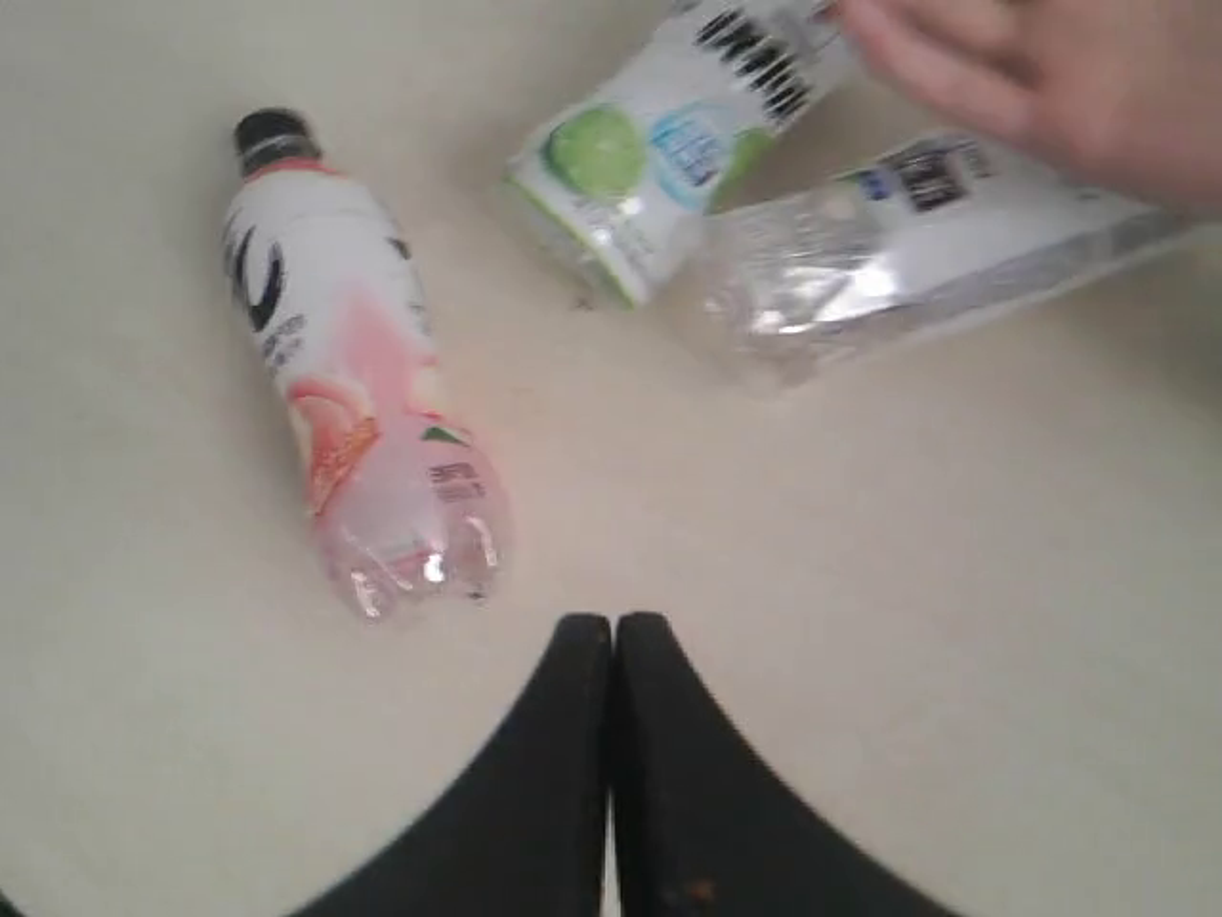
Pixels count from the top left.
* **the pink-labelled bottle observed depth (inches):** 12.0
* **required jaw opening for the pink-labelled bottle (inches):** 2.2
